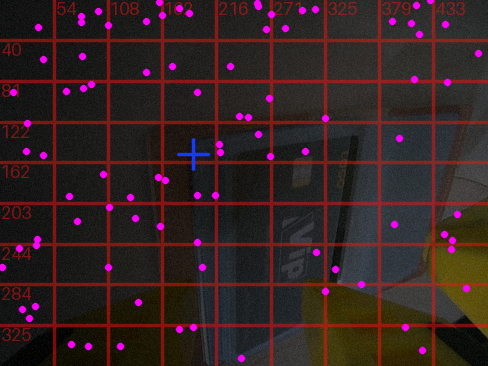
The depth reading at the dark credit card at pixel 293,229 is 11.6 cm.
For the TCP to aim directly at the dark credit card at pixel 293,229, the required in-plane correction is 1.7 cm to the right and 0.5 cm up.
